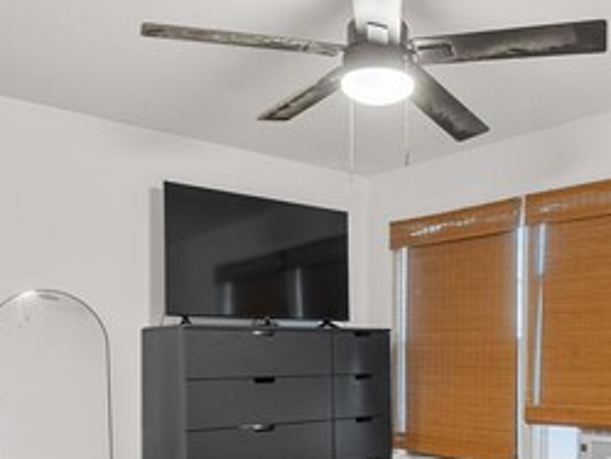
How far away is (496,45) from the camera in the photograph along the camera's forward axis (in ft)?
6.28

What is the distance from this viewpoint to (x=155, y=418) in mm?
3395

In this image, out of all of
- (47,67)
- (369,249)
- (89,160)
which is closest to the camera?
(47,67)

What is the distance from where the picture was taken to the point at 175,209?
3575 mm

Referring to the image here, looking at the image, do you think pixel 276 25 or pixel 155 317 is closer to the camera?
pixel 276 25

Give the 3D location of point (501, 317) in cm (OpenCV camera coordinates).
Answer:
(102, 46, 351)

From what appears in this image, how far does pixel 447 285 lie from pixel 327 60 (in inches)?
61.6

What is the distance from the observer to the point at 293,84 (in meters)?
3.09

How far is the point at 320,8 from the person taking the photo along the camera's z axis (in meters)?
2.38

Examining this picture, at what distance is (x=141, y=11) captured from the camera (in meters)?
2.51

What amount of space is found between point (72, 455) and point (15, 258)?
91 centimetres

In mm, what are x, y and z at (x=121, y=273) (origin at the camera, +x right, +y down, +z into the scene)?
(-859, 242, 3607)

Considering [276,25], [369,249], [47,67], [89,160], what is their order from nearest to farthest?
[276,25] → [47,67] → [89,160] → [369,249]

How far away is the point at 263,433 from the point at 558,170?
75.2 inches

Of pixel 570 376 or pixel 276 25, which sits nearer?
pixel 276 25

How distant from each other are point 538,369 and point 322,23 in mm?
1891

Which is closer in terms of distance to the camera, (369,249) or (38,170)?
(38,170)

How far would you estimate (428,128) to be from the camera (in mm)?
3532

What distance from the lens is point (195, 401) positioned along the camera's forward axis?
3.20m

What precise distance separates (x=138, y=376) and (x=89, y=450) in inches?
16.5

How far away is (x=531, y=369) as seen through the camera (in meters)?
3.32

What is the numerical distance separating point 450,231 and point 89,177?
1.82 meters

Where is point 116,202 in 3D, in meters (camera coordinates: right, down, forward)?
(-0.88, -0.10, 3.66)
